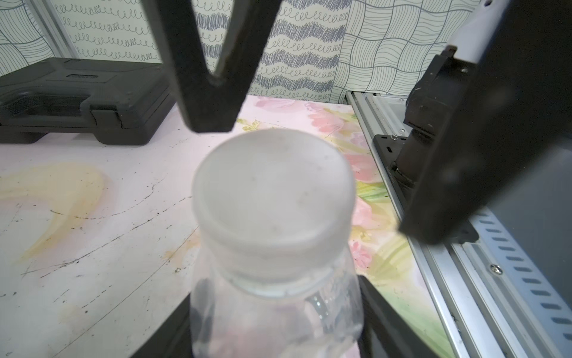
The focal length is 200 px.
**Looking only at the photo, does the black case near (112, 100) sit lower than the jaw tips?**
no

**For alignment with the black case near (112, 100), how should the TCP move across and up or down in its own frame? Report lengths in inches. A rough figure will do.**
left 9 and up 2

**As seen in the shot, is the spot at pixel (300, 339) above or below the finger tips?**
below

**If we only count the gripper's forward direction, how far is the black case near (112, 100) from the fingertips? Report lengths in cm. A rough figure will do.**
23

